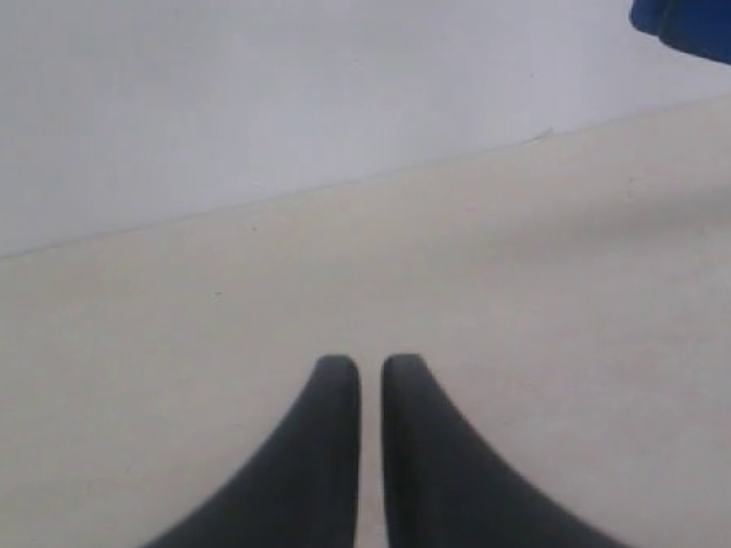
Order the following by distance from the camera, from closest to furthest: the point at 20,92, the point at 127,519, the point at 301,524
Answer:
the point at 301,524, the point at 127,519, the point at 20,92

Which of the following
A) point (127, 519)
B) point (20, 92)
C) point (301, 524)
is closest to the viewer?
point (301, 524)

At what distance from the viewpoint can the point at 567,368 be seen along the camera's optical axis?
0.462m

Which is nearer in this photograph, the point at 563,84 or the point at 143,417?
the point at 143,417

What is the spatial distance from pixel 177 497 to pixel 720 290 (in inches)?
14.05

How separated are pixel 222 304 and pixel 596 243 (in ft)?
0.898

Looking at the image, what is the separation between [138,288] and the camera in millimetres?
581

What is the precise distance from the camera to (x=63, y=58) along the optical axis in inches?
22.00

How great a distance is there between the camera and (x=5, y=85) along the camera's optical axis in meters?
0.557

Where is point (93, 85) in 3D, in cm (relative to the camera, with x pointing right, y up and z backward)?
(-19.9, 13.8, -57.7)

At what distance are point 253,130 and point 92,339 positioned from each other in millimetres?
212

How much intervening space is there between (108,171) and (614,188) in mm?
408

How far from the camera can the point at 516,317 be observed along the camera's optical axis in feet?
1.671

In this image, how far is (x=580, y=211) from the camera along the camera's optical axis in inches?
24.45

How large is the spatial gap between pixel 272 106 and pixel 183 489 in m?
0.329

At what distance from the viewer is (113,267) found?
0.612m

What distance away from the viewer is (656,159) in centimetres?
69.1

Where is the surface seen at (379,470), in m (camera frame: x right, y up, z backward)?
(0.002, -0.021, -0.085)

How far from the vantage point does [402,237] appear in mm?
612

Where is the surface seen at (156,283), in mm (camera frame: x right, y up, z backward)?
(-154, -7, -586)

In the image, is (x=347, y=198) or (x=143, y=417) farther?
(x=347, y=198)

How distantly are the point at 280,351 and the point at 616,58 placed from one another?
43.0cm
